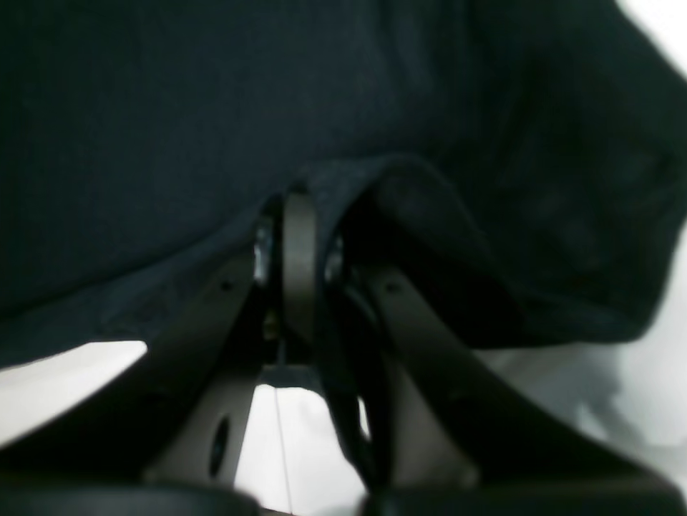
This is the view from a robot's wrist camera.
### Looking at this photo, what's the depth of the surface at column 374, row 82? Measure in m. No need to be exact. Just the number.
0.16

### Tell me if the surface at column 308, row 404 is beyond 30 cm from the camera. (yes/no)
No

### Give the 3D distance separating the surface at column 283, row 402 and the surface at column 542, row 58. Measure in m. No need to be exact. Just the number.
0.20

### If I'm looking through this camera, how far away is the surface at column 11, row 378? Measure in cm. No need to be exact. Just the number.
31

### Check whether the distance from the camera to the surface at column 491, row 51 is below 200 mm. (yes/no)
Yes

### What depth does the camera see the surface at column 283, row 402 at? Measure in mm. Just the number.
220

